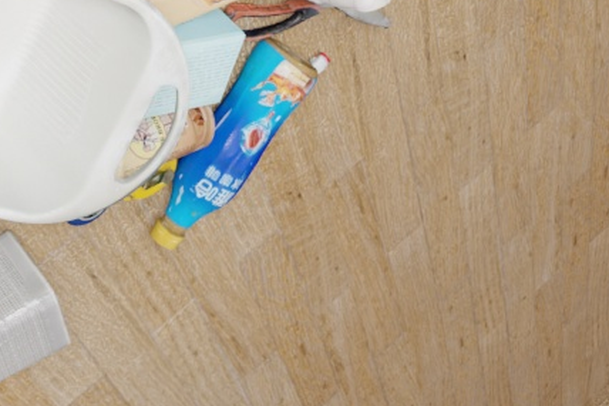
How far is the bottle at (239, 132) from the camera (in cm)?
121.7
